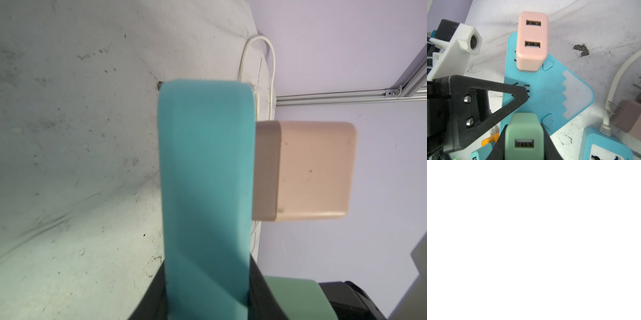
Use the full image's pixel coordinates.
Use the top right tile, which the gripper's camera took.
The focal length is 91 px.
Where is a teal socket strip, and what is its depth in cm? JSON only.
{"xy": [542, 90], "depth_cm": 10.5}
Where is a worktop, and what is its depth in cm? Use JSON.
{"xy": [577, 27], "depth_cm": 19.8}
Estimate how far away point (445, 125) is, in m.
0.08
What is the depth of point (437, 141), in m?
0.08
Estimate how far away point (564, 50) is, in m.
0.20
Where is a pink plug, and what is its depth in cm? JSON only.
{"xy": [531, 41], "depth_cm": 7.2}
